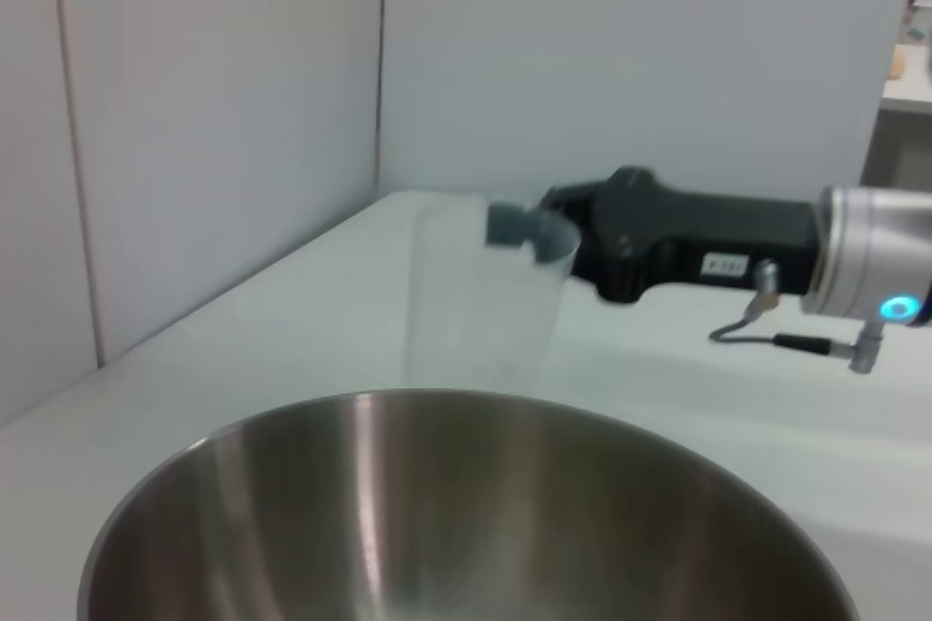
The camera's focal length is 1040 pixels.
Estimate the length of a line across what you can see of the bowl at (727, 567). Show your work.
Physical size ≈ 21.2 cm
Edge pixels: (79, 605), (852, 605)
Size in the image = 852 - 79 = 773 px
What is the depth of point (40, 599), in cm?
42.1
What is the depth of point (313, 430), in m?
0.387
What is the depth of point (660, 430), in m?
0.553
